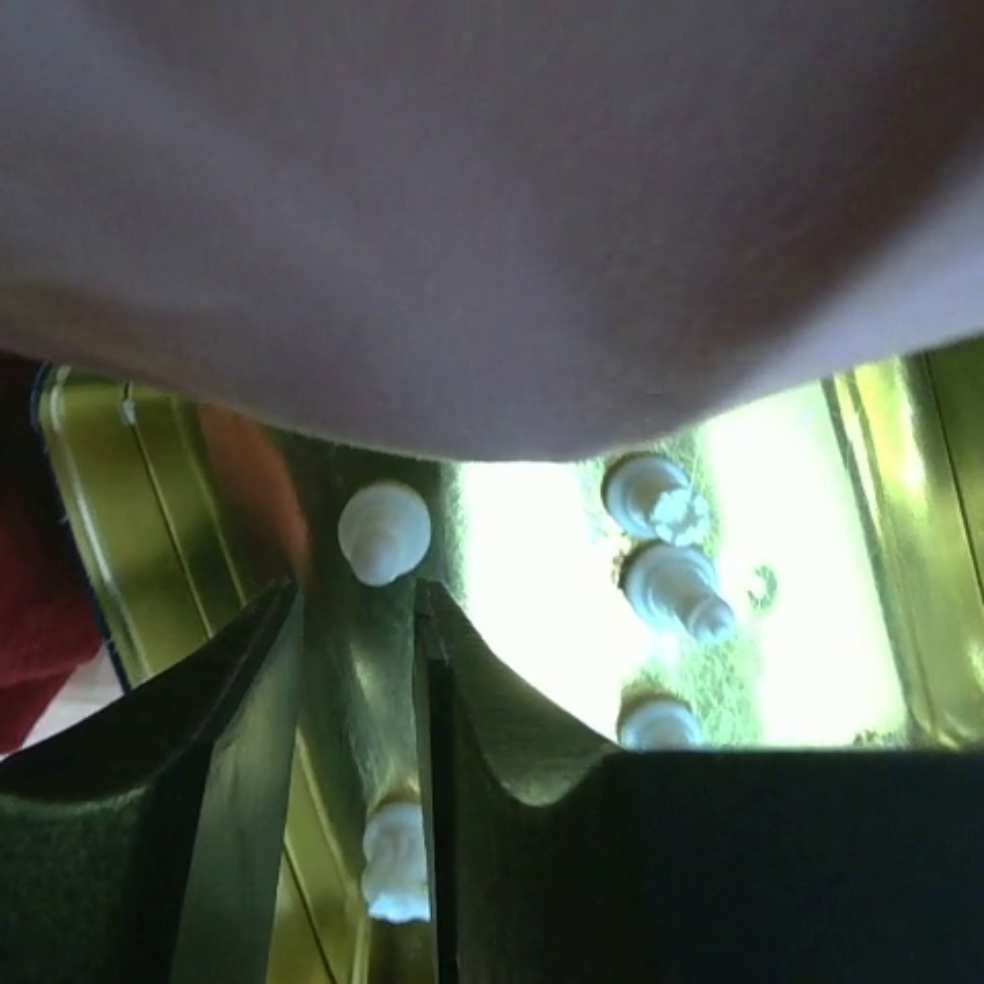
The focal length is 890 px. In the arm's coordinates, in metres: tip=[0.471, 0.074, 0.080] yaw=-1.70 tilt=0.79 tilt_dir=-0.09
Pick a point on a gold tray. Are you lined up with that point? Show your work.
Gold tray: at (927, 552)
Spot straight below the gripper: (371, 562)
Offset right in the picture ≈ 0.124 m
Offset up in the picture ≈ 0.002 m
Picture right, in the arm's axes = (cos(yaw), sin(yaw)) = (cos(-1.70), sin(-1.70)) = (-0.129, -0.992)
Picture up, in the arm's axes = (-sin(yaw), cos(yaw)) = (0.992, -0.129)
Move = offset right · picture right + offset up · picture up = 0.124 · (-0.129, -0.992) + 0.002 · (0.992, -0.129) = (-0.014, -0.123) m
Goal = tip + move = (0.471, 0.074) + (-0.014, -0.123) = (0.457, -0.049) m
Length of the move = √((-0.014)² + (-0.123)²) = 0.124 m
Lined up (within 0.02 m)? 0.124 ≥ 0.02, so no
